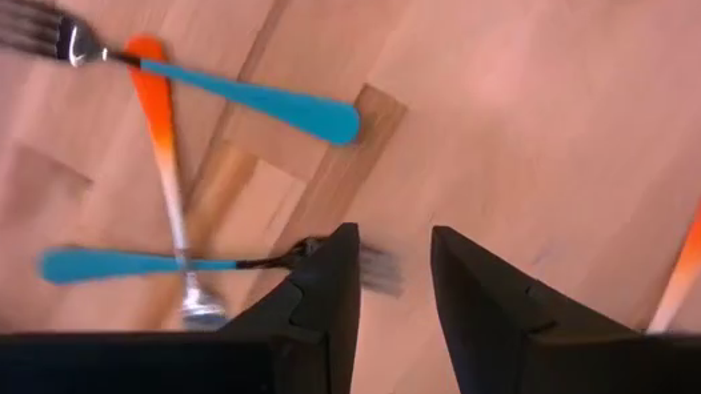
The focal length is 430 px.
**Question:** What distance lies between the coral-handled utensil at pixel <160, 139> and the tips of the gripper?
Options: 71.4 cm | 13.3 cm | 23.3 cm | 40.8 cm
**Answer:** 13.3 cm

